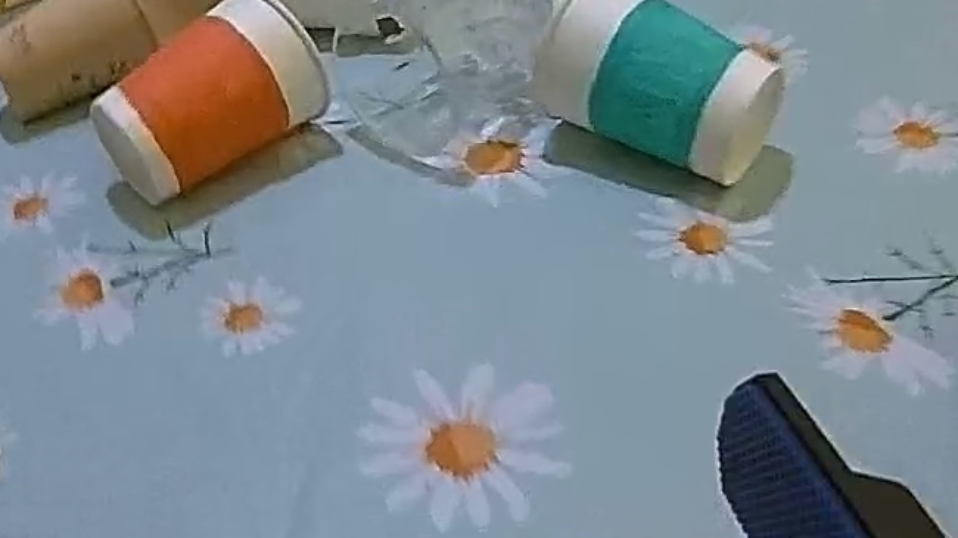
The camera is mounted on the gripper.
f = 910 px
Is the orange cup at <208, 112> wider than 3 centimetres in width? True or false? true
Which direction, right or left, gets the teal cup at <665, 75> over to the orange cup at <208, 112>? left
